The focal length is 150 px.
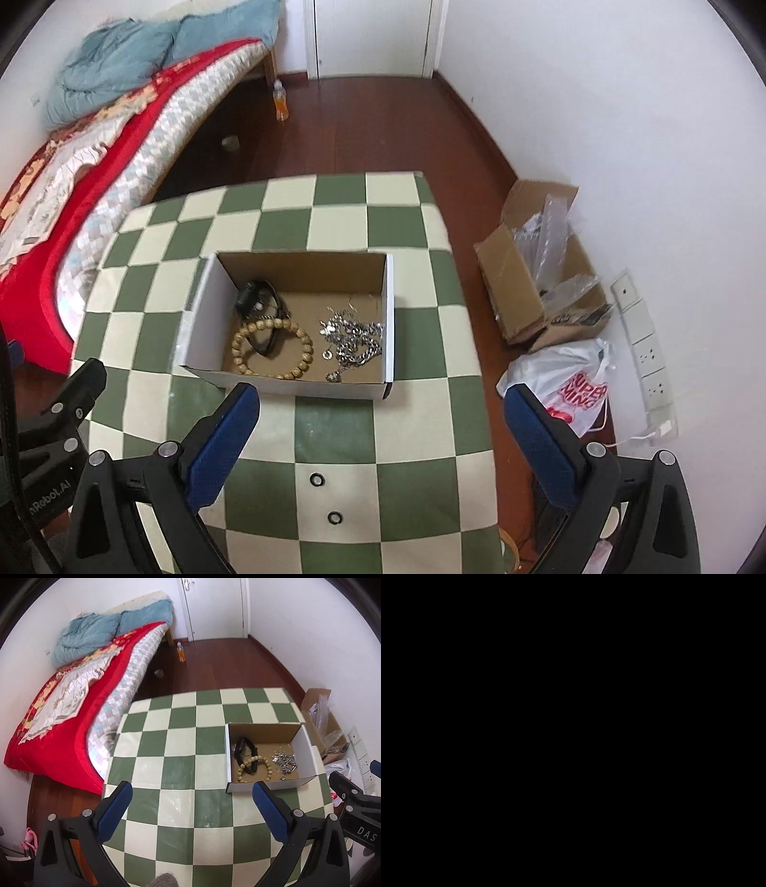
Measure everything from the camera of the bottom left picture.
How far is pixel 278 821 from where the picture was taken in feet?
0.21

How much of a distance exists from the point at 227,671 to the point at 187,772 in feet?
4.12

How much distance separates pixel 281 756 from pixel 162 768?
28.2cm

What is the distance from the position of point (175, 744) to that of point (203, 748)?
70 mm

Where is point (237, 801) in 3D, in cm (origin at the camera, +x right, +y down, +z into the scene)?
(9.3, 12.5, 26.5)

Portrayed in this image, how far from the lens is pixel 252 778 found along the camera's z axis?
0.28m

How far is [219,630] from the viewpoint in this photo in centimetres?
175.9

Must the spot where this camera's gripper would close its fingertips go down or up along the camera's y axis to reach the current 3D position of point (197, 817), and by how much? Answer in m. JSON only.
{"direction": "down", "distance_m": 0.121}

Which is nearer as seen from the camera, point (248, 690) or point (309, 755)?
point (309, 755)

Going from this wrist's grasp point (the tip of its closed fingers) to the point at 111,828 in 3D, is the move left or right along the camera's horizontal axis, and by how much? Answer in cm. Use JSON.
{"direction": "left", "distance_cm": 4.9}

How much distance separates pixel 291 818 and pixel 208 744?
0.29 m

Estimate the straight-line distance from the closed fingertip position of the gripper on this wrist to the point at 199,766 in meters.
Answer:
0.19

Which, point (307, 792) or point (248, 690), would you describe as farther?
point (248, 690)

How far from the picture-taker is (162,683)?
4.272ft

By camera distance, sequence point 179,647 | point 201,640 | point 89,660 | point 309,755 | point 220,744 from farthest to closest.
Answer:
point 201,640 → point 179,647 → point 89,660 → point 220,744 → point 309,755

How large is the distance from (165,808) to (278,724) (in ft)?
0.96

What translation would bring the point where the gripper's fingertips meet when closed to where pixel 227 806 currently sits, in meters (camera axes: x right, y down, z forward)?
(0.070, 0.099, 0.133)

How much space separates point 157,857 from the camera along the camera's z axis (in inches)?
8.53

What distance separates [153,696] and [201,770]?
1.06 metres

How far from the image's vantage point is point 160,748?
0.36 m

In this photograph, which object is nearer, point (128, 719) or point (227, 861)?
point (227, 861)

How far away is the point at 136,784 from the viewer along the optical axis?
31.5 cm

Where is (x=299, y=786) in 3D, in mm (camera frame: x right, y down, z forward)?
(235, 104, 244)

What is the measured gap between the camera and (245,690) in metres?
0.44

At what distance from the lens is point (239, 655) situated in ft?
4.83

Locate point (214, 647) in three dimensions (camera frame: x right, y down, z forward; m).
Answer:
(0.311, -1.243, 1.672)

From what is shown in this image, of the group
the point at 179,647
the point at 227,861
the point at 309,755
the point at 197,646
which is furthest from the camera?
the point at 197,646
